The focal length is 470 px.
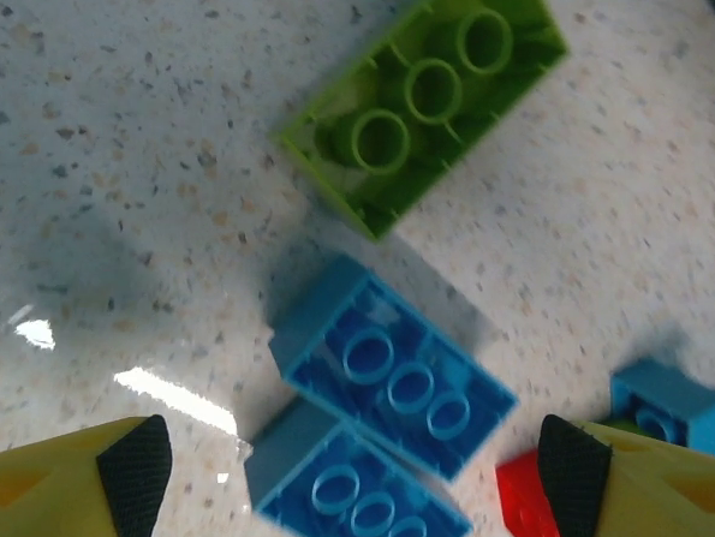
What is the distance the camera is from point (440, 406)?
0.128 meters

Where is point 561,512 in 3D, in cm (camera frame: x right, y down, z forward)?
(3.7, 4.4, 8.5)

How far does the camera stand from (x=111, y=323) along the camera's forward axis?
0.363 ft

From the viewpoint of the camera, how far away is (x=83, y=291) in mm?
107

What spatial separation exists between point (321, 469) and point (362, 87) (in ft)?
0.307

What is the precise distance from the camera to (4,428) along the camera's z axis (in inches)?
4.28

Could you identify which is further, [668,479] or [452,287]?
[452,287]

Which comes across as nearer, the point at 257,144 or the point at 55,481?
the point at 55,481

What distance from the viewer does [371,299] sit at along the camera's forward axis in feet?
0.378

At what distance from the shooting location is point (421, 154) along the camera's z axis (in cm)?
11.3

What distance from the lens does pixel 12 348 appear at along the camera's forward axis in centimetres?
10.5

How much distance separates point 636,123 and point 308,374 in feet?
0.422

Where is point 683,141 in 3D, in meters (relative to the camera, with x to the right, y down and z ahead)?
(0.109, -0.043, 0.158)

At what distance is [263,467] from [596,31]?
15.3cm

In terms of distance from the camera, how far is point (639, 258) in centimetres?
16.6

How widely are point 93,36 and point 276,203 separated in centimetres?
5.2

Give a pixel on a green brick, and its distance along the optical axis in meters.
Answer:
[427,97], 0.107 meters

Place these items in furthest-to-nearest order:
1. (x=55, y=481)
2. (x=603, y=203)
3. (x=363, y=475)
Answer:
(x=603, y=203) → (x=363, y=475) → (x=55, y=481)
